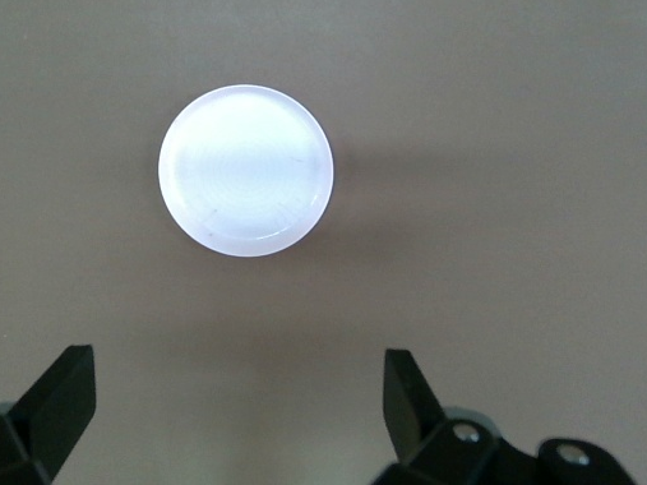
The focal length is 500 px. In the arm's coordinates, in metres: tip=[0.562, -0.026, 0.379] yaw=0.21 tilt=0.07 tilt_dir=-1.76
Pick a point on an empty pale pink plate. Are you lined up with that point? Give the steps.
Empty pale pink plate: at (244, 169)
Going straight down, the gripper lands at: (271, 175)
Offset right in the image ≈ -0.029 m
Offset up in the image ≈ 0.007 m
Image right, in the arm's axes = (cos(yaw), sin(yaw)) = (cos(0.21), sin(0.21)) = (0.978, 0.208)
Image up, in the arm's axes = (-sin(yaw), cos(yaw)) = (-0.208, 0.978)
Move = offset right · image right + offset up · image up = -0.029 · (0.978, 0.208) + 0.007 · (-0.208, 0.978) = (-0.030, 0.001) m
Goal = tip + move = (0.562, -0.026) + (-0.030, 0.001) = (0.532, -0.025) m
Length of the move = √((-0.030)² + 0.001²) = 0.030 m
Lined up (within 0.02 m)? 0.030 ≥ 0.02, so no
